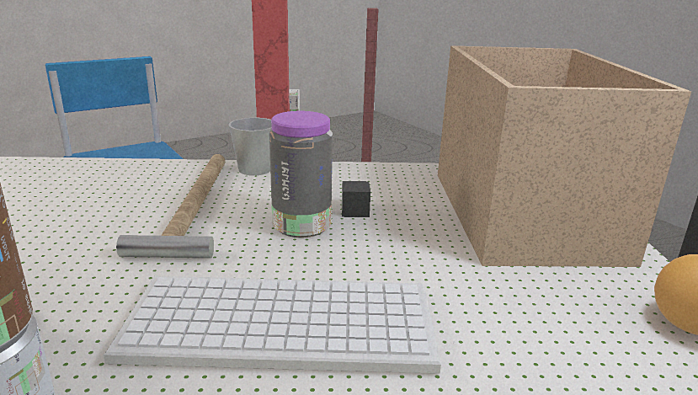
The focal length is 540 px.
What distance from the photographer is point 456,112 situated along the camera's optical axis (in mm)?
798

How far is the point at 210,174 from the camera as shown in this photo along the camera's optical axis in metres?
0.845

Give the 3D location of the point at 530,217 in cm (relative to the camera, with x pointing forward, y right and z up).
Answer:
(63.4, 21.5, -2.4)

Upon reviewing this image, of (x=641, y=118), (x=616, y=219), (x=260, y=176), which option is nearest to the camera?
(x=641, y=118)

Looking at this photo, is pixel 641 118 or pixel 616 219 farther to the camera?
pixel 616 219

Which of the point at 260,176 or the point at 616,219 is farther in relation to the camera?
the point at 260,176

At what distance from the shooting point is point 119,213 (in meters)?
0.764

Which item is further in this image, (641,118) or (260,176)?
(260,176)

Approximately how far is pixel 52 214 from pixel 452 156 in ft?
1.926

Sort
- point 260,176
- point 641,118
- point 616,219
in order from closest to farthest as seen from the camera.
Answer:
point 641,118
point 616,219
point 260,176

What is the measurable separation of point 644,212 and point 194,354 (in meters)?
0.528

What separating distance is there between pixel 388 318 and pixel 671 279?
0.285 metres

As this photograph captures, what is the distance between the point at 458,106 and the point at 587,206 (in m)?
0.245

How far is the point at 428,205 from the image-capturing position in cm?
81.9

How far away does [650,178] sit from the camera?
0.618m

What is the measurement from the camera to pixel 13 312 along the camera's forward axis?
338mm

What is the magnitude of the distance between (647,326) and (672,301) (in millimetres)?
42

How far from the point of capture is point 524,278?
25.02 inches

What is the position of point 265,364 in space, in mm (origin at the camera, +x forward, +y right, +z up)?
(480, -75, -149)

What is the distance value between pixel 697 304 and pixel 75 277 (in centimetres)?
65.3

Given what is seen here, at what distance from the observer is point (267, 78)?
2215 mm

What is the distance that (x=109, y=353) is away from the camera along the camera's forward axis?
1.568 ft

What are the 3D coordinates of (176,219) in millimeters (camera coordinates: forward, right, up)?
(695, -224, -28)
